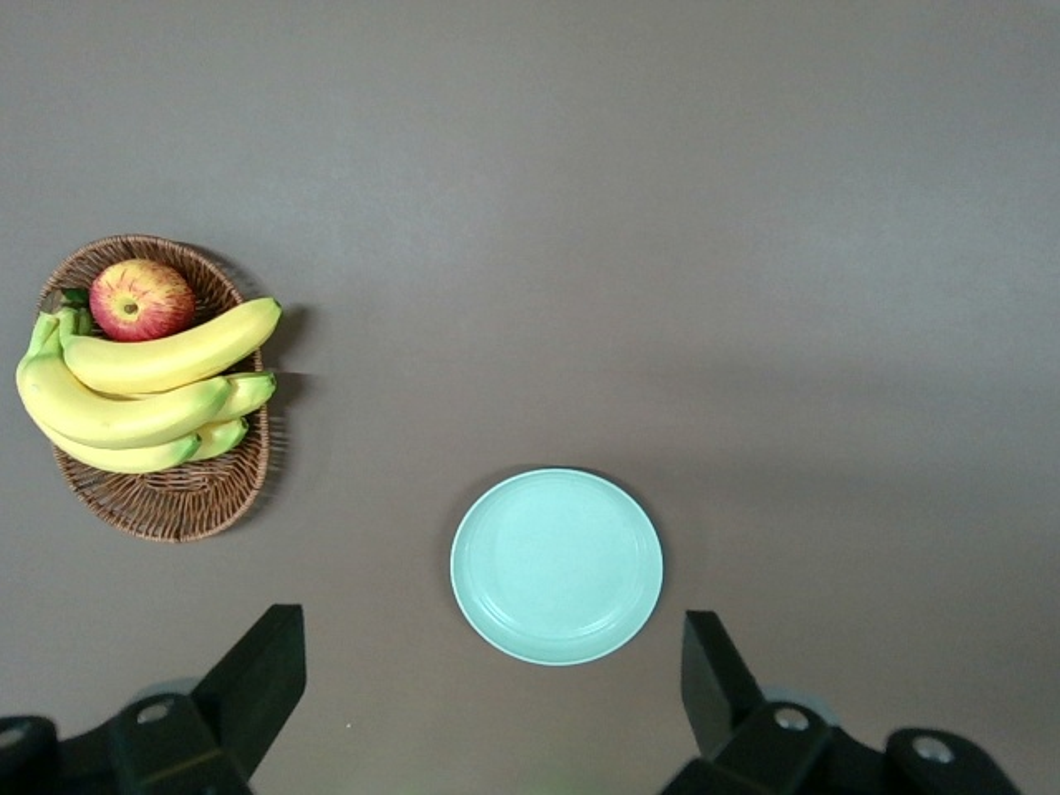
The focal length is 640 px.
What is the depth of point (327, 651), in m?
0.657
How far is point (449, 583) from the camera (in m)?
0.637
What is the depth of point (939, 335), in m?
0.573
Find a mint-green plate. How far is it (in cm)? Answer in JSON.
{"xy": [557, 555], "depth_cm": 62.0}
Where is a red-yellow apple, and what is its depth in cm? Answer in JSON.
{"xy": [141, 298], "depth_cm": 52.5}
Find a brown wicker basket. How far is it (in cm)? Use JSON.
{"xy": [192, 501], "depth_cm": 61.5}
